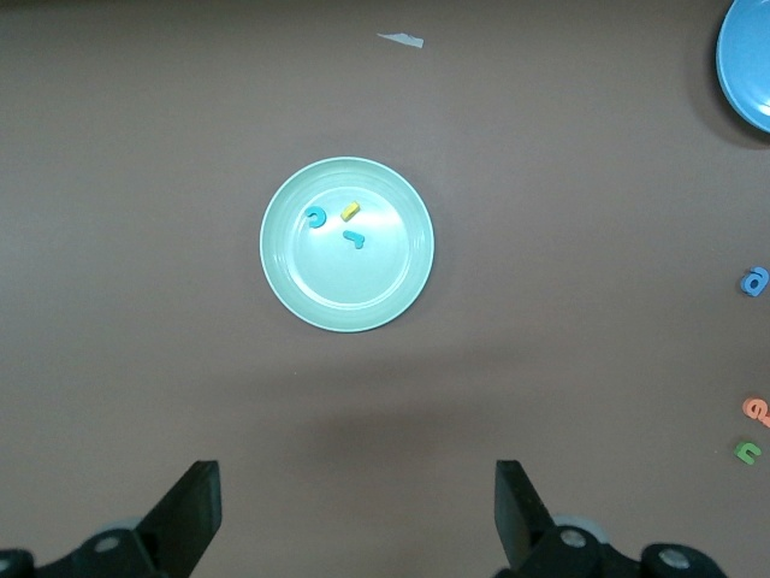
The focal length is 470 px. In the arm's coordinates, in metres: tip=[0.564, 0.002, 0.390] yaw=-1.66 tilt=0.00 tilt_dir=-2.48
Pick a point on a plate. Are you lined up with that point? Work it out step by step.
Plate: at (345, 276)
Spot straight below the gripper: (379, 318)
Offset right in the image ≈ -0.039 m
Offset up in the image ≈ 0.049 m
Image right, in the arm's axes = (cos(yaw), sin(yaw)) = (cos(-1.66), sin(-1.66)) = (-0.089, -0.996)
Image up, in the arm's axes = (-sin(yaw), cos(yaw)) = (0.996, -0.089)
Move = offset right × image right + offset up × image up = -0.039 × (-0.089, -0.996) + 0.049 × (0.996, -0.089) = (0.052, 0.034) m
Goal = tip + move = (0.564, 0.002) + (0.052, 0.034) = (0.616, 0.036) m
Distance to move = √(0.052² + 0.034²) = 0.062 m
Lined up (within 0.02 m)? 0.062 ≥ 0.02, so no
